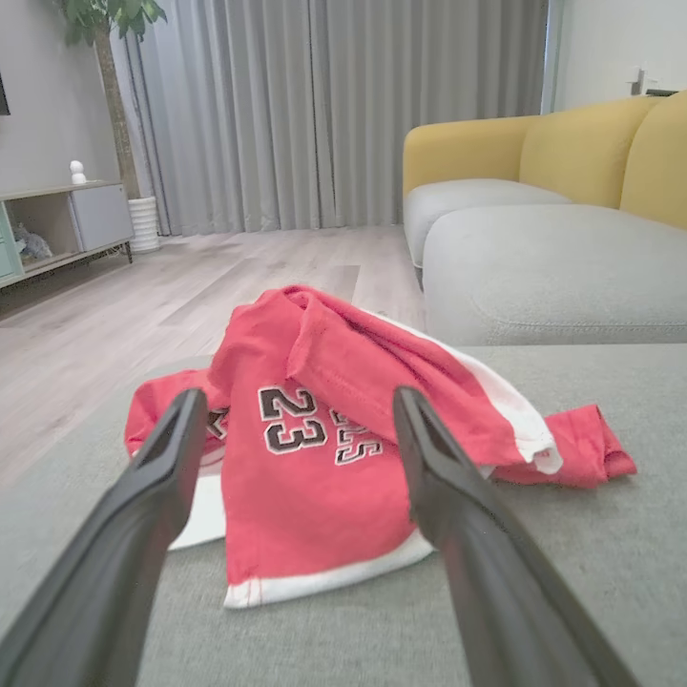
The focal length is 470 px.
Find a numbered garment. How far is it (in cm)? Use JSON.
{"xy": [302, 485], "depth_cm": 22.5}
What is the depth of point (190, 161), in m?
3.651
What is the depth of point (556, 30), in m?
2.760
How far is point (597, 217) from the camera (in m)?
1.155
